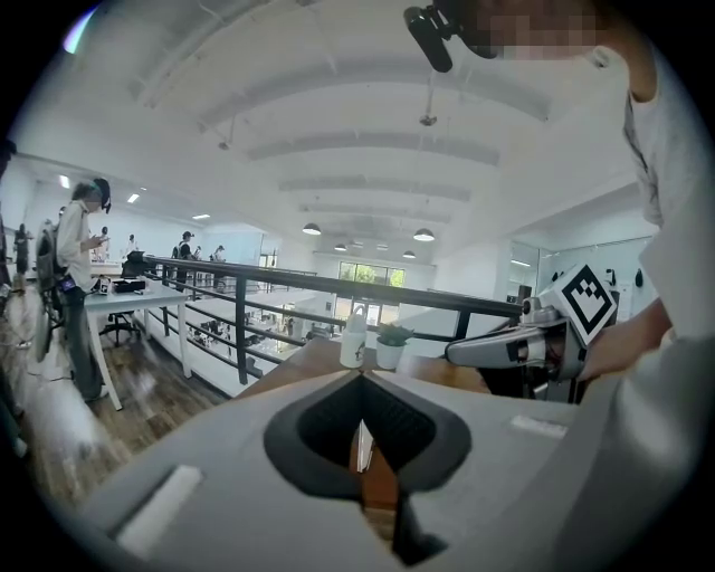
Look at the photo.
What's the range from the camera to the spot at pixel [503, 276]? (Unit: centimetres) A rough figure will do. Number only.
283
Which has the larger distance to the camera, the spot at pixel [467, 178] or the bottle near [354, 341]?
spot at pixel [467, 178]
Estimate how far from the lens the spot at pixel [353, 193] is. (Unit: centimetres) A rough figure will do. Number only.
418
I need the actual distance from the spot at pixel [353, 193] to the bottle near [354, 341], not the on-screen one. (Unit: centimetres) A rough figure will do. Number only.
453
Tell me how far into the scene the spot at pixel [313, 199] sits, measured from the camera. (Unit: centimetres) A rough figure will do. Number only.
461
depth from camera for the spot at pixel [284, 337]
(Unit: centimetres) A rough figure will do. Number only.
98
